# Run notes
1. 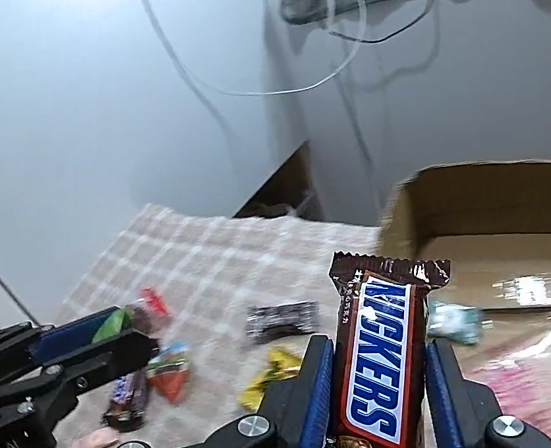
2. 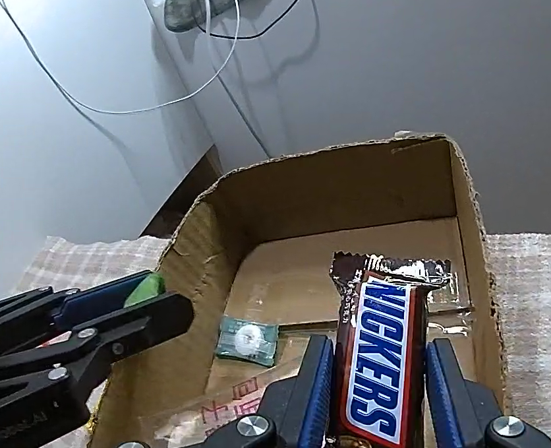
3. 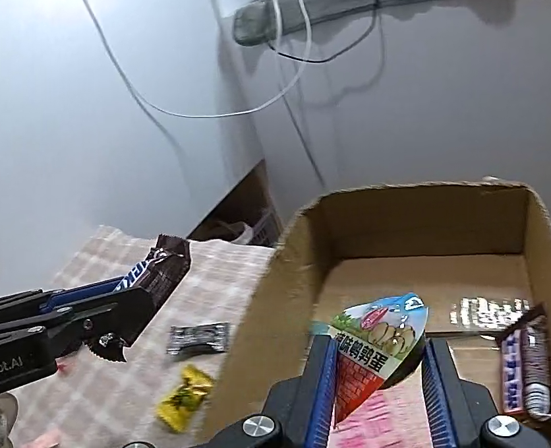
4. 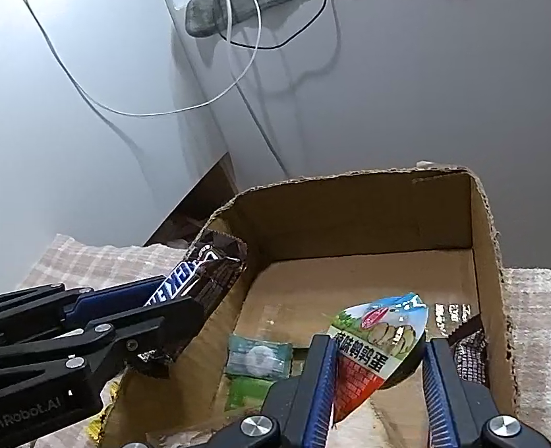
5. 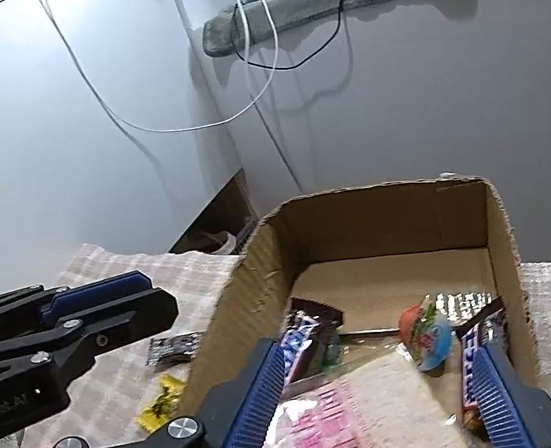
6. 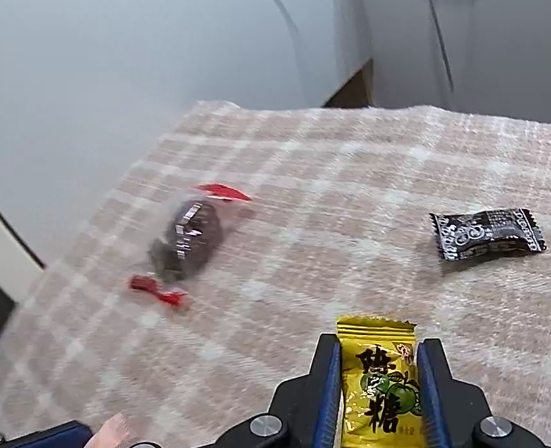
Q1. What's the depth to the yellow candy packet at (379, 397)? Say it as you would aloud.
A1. ten centimetres

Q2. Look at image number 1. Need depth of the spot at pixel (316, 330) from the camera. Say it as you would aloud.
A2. twenty-eight centimetres

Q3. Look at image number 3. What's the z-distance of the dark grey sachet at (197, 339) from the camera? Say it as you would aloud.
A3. thirty centimetres

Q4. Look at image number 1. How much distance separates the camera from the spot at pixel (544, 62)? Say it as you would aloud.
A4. forty-seven centimetres

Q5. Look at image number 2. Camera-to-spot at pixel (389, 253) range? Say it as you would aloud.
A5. twenty-four centimetres

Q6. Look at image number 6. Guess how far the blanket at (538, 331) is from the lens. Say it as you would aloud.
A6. thirteen centimetres

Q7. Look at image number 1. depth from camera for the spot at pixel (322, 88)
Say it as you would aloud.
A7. seventy-four centimetres

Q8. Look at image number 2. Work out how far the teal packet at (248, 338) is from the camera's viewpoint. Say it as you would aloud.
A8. twenty-three centimetres

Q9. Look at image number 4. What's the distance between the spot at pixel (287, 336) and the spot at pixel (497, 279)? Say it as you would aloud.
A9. thirteen centimetres

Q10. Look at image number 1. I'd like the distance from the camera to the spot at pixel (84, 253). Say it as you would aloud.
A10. forty-nine centimetres

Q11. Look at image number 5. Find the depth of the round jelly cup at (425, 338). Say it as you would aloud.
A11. twenty-one centimetres

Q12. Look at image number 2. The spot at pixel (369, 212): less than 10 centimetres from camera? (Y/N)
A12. N

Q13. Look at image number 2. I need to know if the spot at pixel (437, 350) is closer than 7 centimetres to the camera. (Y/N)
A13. N

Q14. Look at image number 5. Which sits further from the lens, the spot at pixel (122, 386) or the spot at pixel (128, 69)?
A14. the spot at pixel (128, 69)

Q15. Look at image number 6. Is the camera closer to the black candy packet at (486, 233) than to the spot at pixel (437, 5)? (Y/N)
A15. Y

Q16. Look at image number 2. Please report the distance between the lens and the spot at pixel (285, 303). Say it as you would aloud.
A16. twenty-four centimetres

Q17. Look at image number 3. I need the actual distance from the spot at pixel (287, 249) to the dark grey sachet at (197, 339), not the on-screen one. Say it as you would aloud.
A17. ten centimetres

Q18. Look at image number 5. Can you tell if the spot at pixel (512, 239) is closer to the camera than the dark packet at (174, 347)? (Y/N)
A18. Y

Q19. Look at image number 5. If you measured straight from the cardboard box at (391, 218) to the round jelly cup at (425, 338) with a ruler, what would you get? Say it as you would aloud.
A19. ten centimetres

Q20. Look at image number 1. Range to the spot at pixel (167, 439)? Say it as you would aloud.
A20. twenty-five centimetres

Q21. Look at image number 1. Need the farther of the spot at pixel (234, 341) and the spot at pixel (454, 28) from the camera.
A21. the spot at pixel (454, 28)

